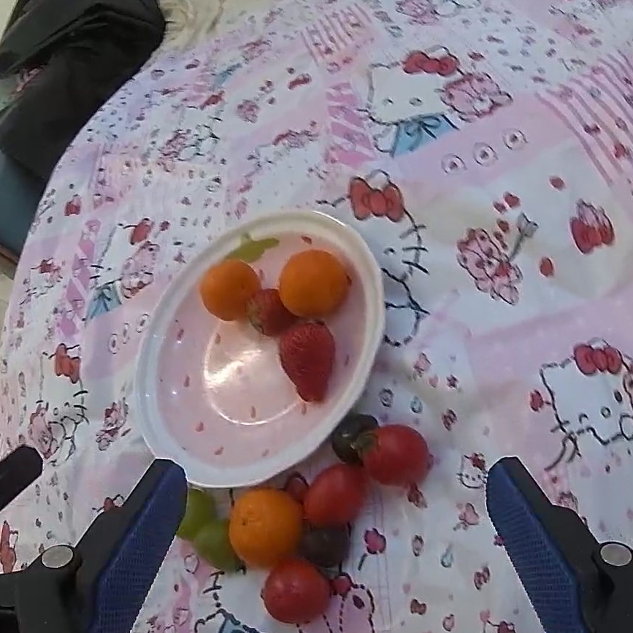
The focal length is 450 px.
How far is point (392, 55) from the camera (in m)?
0.356
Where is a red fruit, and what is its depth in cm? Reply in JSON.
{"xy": [295, 592], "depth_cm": 18.9}
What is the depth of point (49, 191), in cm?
49.7
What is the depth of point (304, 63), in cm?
43.1
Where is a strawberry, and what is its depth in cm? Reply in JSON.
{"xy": [307, 344], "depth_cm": 25.7}
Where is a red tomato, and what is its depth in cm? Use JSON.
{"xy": [396, 457], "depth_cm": 20.4}
